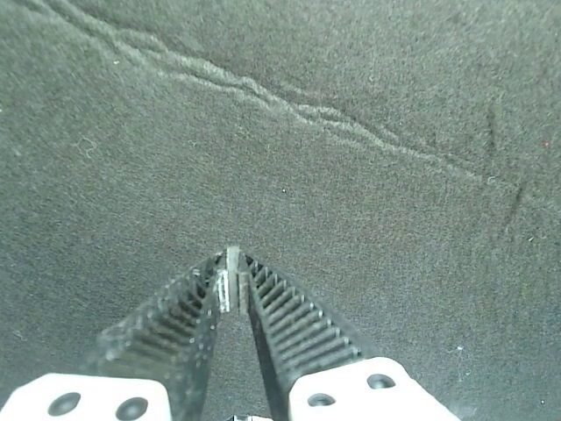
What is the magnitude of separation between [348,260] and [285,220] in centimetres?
4.8

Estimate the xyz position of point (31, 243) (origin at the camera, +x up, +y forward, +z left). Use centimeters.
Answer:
(-2.1, 21.1, 12.6)

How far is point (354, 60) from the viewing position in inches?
7.51

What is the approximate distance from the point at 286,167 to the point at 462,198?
0.351ft

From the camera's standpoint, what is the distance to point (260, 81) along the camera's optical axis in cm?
18.6

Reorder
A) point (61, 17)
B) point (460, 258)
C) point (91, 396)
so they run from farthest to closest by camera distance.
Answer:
point (460, 258) → point (61, 17) → point (91, 396)

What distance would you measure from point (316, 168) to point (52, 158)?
0.132 metres

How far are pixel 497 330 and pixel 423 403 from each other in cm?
22.7

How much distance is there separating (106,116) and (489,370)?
0.927 feet

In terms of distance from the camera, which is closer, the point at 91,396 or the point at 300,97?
the point at 91,396

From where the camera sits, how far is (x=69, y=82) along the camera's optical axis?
18.5 cm

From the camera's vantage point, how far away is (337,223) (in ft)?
0.731

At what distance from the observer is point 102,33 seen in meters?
0.178

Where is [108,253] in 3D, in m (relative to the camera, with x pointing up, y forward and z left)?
(-0.026, 0.213, 0.086)

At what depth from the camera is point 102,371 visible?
0.257 ft

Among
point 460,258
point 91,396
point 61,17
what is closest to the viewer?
point 91,396

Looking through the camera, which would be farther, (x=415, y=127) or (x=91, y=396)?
(x=415, y=127)

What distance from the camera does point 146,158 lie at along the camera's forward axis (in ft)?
0.642

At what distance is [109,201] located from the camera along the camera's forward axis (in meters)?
0.204

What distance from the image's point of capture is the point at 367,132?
0.685 ft

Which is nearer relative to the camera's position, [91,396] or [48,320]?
[91,396]

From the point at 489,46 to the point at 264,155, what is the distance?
0.412ft

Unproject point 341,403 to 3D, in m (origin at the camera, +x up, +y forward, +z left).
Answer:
(-0.036, 0.073, -0.013)
